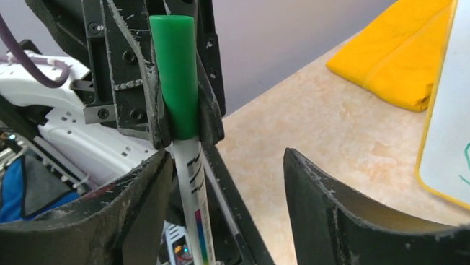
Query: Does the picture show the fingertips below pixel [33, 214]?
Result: No
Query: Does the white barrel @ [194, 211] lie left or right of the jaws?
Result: Left
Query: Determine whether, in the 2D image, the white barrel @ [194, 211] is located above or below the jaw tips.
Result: Below
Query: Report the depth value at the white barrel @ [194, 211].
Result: 12.7 cm
